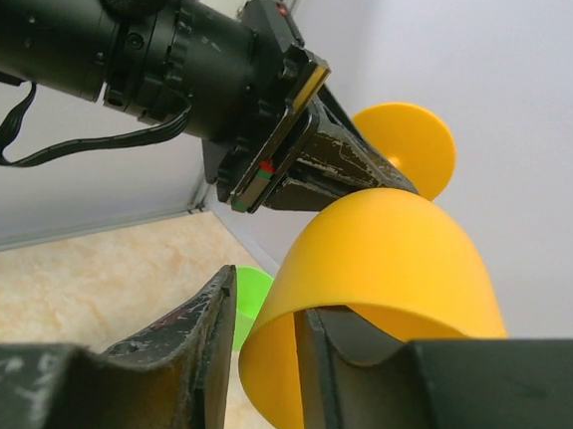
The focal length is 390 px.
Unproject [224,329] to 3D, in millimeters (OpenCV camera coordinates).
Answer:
(-17, 32, 106)

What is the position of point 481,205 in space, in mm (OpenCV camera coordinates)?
(273, -12, 551)

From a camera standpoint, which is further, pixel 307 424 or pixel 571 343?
pixel 307 424

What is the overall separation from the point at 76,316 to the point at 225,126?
450 millimetres

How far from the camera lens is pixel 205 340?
0.270 feet

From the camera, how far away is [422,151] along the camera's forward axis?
0.23 metres

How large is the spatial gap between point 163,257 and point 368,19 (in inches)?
19.91

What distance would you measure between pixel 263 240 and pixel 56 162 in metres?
0.40

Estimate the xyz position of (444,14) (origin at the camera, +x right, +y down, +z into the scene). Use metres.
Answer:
(0.217, -0.274, 0.540)

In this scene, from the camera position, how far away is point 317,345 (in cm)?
8.0

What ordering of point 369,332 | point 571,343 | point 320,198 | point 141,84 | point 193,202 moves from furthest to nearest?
point 193,202, point 320,198, point 141,84, point 369,332, point 571,343

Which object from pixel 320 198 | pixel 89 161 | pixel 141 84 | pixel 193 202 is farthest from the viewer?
pixel 193 202

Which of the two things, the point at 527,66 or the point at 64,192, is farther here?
the point at 64,192

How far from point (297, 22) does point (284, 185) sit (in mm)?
597

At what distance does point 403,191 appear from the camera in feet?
0.52

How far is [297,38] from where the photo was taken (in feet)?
0.61

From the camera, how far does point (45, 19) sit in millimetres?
129

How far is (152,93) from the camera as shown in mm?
152

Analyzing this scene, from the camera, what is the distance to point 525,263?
1.733 ft

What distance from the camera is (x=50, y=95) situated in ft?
1.65

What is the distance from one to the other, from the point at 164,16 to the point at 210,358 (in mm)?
129

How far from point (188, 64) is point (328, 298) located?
108 mm
